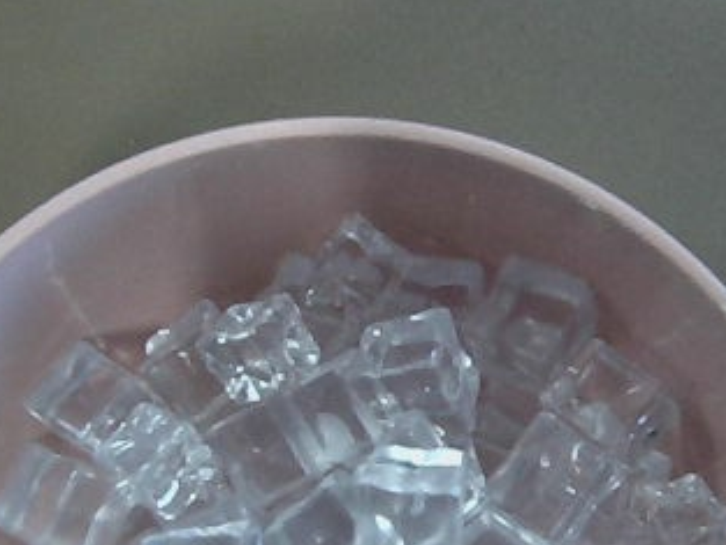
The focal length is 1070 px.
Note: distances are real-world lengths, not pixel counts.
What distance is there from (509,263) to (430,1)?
0.304ft

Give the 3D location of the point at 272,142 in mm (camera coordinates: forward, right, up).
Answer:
(208, -17, 24)

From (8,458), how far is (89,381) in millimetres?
27

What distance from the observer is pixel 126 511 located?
25.3cm

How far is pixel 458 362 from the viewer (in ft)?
0.799

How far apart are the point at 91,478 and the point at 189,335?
41 millimetres

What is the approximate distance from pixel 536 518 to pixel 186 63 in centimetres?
16.0

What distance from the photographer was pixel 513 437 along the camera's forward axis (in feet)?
0.805

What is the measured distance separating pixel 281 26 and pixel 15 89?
0.252 ft

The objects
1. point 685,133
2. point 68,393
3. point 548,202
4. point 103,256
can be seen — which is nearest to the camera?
point 548,202

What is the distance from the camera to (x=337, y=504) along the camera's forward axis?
0.772ft

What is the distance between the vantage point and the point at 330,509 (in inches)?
9.27

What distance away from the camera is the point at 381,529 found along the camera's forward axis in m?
0.210

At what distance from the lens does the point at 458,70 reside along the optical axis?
30.2 centimetres

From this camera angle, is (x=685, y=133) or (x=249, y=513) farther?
(x=685, y=133)

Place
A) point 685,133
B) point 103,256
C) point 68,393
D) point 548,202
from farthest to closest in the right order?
point 685,133 → point 68,393 → point 103,256 → point 548,202

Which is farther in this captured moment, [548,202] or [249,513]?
[249,513]

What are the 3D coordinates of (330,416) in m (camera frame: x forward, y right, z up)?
(0.246, -0.007, -0.033)

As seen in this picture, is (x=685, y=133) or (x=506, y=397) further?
(x=685, y=133)

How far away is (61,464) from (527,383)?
0.111 m

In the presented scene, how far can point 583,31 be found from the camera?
299 millimetres

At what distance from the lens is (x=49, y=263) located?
0.223 m

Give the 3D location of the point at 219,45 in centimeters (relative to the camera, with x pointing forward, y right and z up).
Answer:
(31.0, -3.9, 6.3)
